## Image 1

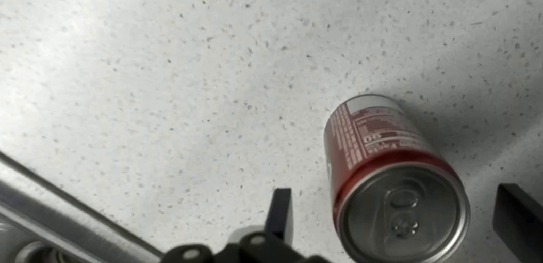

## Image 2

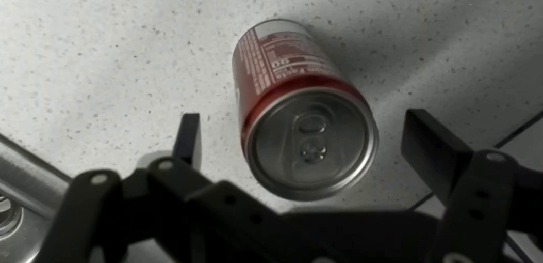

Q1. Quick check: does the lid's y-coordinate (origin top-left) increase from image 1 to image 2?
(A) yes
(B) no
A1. B

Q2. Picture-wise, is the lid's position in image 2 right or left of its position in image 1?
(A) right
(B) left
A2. B

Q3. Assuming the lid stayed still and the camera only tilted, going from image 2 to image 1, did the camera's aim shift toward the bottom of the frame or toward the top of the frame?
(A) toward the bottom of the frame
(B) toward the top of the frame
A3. B

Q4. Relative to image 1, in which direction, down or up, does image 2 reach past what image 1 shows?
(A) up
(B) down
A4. B

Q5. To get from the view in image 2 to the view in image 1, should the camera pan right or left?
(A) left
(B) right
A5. A

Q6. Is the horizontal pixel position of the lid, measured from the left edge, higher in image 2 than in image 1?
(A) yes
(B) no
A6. B

